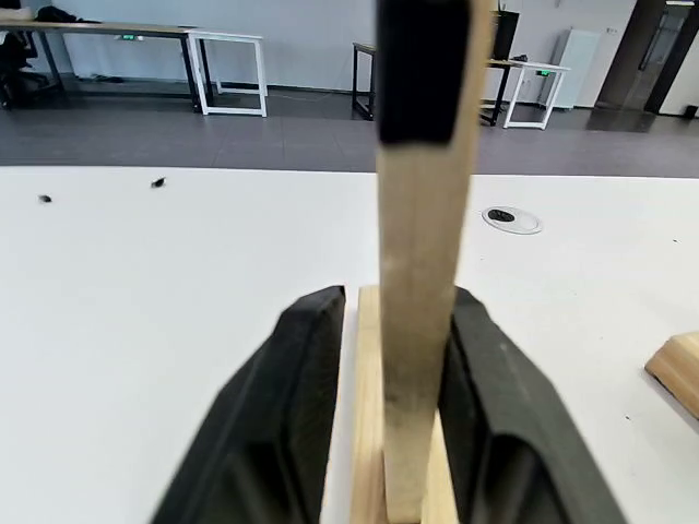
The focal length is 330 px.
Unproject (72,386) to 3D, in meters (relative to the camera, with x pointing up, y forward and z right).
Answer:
(-0.058, 0.177, -0.157)

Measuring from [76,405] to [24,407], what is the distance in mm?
25

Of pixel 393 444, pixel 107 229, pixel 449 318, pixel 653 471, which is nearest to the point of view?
pixel 449 318

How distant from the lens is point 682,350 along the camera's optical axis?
0.645 feet

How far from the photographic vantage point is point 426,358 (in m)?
0.067

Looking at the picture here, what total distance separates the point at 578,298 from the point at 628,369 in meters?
0.077

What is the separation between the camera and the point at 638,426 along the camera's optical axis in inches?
7.38

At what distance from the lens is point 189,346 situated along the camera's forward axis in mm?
206

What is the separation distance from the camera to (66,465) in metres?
0.147

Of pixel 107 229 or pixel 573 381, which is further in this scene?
pixel 107 229

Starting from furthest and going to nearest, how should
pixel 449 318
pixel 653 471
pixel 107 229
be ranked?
pixel 107 229 > pixel 653 471 > pixel 449 318

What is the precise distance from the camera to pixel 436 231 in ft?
0.174

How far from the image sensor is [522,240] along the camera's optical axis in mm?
361

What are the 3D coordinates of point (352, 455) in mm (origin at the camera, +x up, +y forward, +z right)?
(-82, 152, -6)

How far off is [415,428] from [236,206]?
1.109 ft

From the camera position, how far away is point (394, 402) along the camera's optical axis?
76 mm

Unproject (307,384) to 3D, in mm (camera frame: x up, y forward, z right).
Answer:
(-20, 61, -10)

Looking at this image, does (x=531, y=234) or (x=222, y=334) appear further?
(x=531, y=234)

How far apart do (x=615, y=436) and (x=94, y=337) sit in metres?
0.309

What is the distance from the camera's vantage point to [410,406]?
76 mm

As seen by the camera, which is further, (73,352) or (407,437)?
(73,352)

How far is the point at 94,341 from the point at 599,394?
0.310 metres
